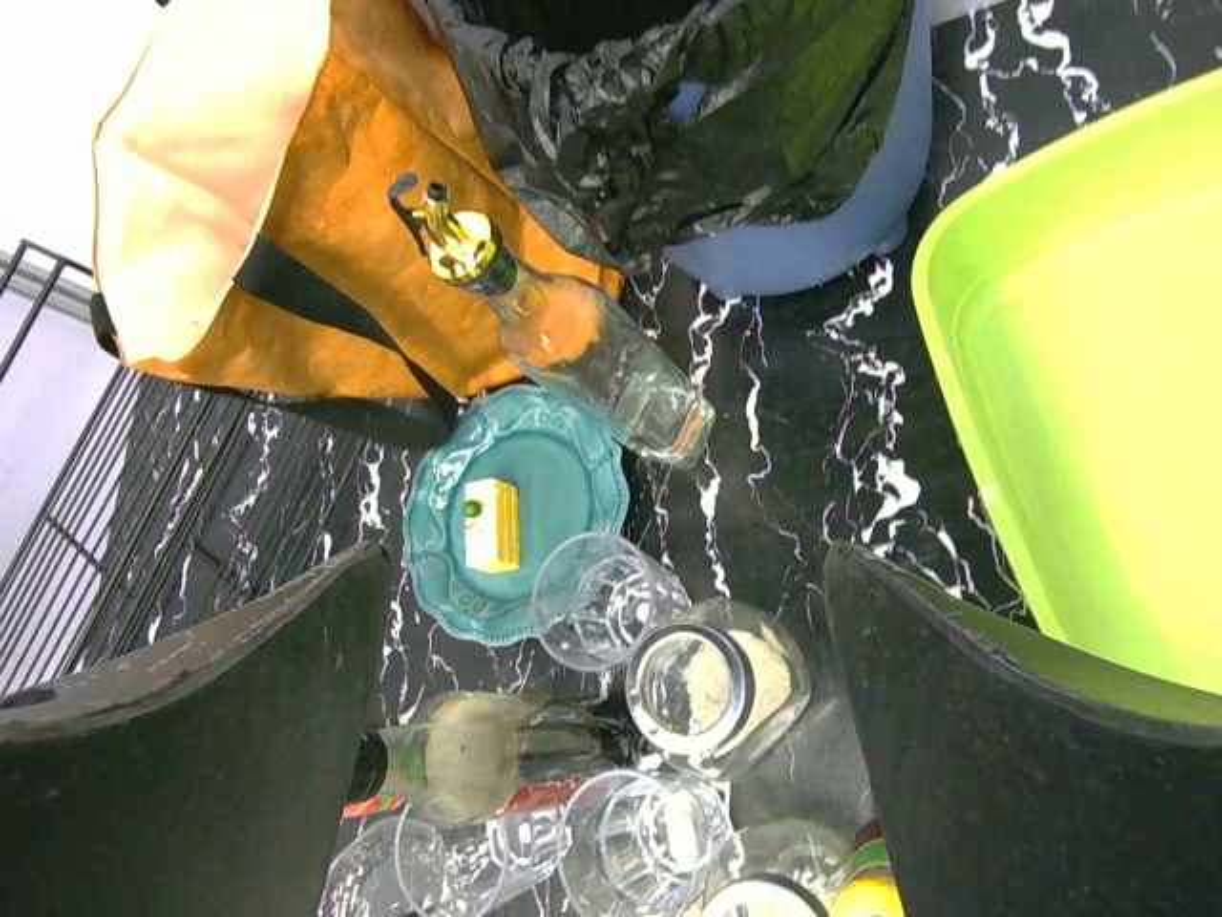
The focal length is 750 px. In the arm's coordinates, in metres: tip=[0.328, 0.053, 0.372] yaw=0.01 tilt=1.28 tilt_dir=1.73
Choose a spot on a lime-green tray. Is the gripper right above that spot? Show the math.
Lime-green tray: at (1066, 281)
Spot straight below the gripper: (886, 693)
Error right in the image ≈ 0.141 m
Error up in the image ≈ 0.240 m
Image right, in the arm's axes = (cos(yaw), sin(yaw)) = (cos(0.01), sin(0.01)) = (1.000, 0.010)
Image up, in the arm's axes = (-sin(yaw), cos(yaw)) = (-0.010, 1.000)
Move = error right × image right + error up × image up = 0.141 × (1.000, 0.010) + 0.240 × (-0.010, 1.000) = (0.139, 0.241) m
Target = tip + move = (0.328, 0.053) + (0.139, 0.241) = (0.467, 0.294) m
Distance to move = √(0.139² + 0.241²) = 0.278 m
Lined up (within 0.02 m)? 0.278 ≥ 0.02, so no
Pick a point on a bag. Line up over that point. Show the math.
Bag: at (791, 77)
Spot straight below the gripper: (886, 693)
Error right in the image ≈ 0.027 m, ignoring height (the point only appears left of the landing spot because of the viewpoint)
Error up in the image ≈ 0.243 m
Image right, in the arm's axes = (cos(yaw), sin(yaw)) = (cos(0.01), sin(0.01)) = (1.000, 0.010)
Image up, in the arm's axes = (-sin(yaw), cos(yaw)) = (-0.010, 1.000)
Move = error right × image right + error up × image up = 0.027 × (1.000, 0.010) + 0.243 × (-0.010, 1.000) = (0.025, 0.243) m
Target = tip + move = (0.328, 0.053) + (0.025, 0.243) = (0.353, 0.296) m
Distance to move = √(0.025² + 0.243²) = 0.244 m
Lined up already (within 0.02 m)? 0.244 ≥ 0.02, so no
